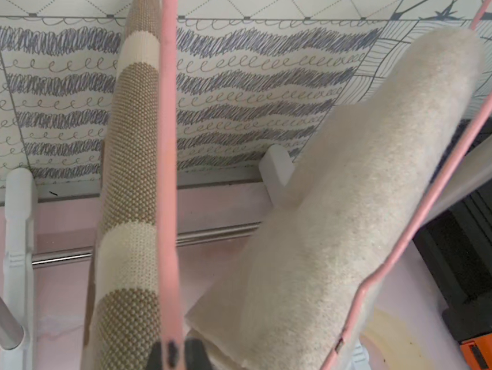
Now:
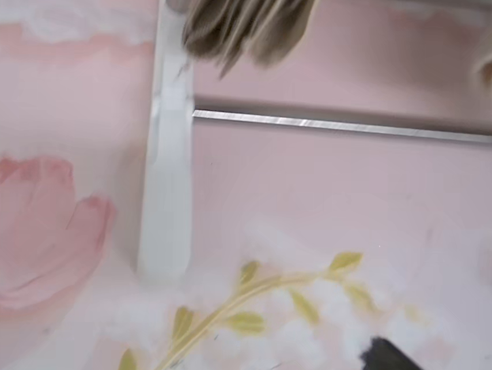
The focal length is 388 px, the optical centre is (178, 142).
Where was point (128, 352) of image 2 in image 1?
out of view
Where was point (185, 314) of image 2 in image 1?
out of view
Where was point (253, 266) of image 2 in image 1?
out of view
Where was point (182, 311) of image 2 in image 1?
out of view
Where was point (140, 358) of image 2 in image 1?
out of view
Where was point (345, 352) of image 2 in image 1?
out of view
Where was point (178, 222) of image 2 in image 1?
out of view
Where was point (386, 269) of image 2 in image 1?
out of view
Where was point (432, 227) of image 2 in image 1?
out of view
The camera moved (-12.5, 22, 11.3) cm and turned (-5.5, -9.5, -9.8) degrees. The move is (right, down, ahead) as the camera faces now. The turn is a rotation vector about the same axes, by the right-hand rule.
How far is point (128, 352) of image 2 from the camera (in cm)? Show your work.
Same point in image 1: out of view, so can't triangulate
Depth by eye ≈ 24.5 cm
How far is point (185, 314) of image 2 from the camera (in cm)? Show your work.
Same point in image 1: out of view, so can't triangulate
Depth by eye ≈ 25.9 cm
